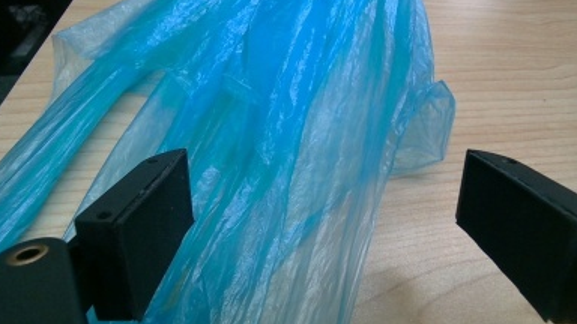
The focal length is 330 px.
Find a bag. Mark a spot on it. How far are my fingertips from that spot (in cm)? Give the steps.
Where the fingertips would meet: pixel (323, 168), depth: about 11.4 cm
Bag: pixel (278, 140), depth: about 14.9 cm
Forward = object depth - fingertip depth = 14.9 - 11.4 = 3.5 cm
Right of the fingertips: about -1.7 cm
Down from the fingertips: about -1.1 cm
Total distance = sqrt(forward^2 + right^2 + down^2) = sqrt(3.5^2 + (-1.7)^2 + (-1.1)^2) = 4.0 cm
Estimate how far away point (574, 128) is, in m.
0.17
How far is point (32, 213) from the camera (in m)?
0.12
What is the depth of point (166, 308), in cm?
10.8
